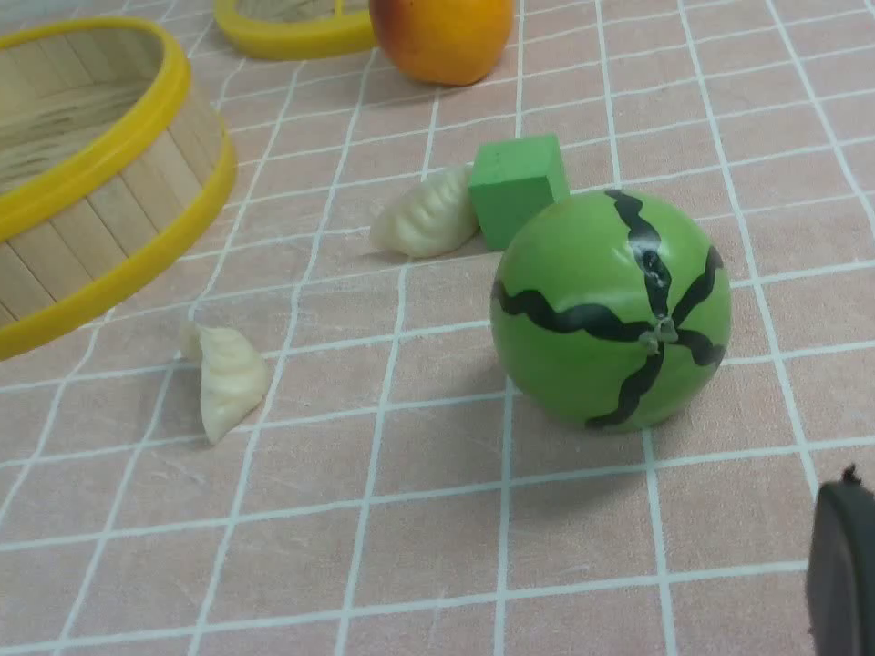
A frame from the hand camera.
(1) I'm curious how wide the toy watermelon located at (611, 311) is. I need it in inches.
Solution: approximately 2.9 in
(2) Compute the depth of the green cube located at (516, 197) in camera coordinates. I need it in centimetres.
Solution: approximately 35.5 cm
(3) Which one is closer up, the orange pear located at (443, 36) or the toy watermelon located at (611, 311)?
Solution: the toy watermelon
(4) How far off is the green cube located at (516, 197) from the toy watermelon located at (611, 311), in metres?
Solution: approximately 0.137 m
